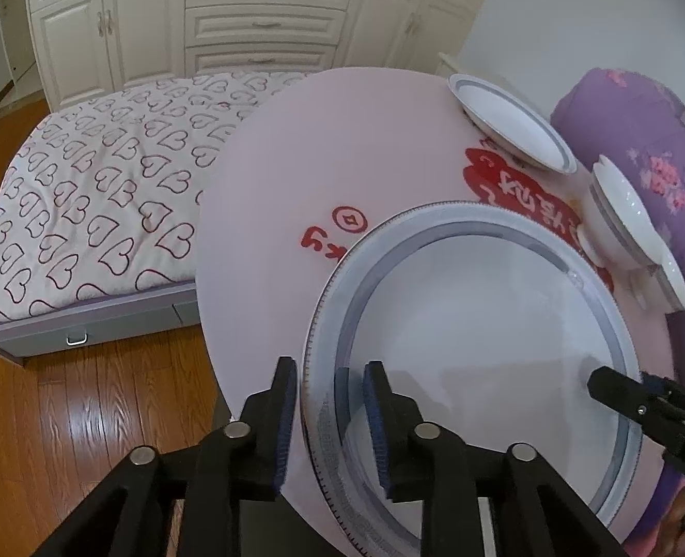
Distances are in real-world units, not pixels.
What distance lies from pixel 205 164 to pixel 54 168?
525 mm

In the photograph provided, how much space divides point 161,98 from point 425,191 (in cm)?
111.9

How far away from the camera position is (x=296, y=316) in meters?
0.182

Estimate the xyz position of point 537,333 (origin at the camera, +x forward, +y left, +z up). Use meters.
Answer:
(0.176, -0.121, -0.033)

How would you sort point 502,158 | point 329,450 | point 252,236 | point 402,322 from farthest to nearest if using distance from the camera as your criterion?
point 502,158 > point 252,236 > point 402,322 > point 329,450

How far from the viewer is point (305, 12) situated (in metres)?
1.210

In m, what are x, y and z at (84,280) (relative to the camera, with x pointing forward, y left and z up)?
(0.557, 0.559, -0.002)

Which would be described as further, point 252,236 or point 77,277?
point 77,277

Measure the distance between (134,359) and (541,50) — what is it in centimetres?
224.0

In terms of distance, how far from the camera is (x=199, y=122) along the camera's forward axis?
2.862 feet

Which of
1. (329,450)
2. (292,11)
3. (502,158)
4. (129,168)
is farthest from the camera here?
(292,11)

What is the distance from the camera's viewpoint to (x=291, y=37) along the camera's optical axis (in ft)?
4.336

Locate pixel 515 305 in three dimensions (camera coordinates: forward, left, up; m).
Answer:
(0.178, -0.104, -0.016)

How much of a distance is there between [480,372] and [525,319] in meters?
0.046

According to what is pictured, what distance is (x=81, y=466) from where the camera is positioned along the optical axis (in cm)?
60.6

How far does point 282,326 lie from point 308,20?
1696 millimetres

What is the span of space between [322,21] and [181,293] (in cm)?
149.1

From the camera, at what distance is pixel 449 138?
32.9cm

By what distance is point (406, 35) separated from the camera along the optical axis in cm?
146.0

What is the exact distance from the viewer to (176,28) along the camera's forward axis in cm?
106.2

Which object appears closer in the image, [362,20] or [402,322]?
[402,322]

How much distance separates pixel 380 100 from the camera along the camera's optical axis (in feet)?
1.115

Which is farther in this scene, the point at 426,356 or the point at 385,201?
the point at 385,201
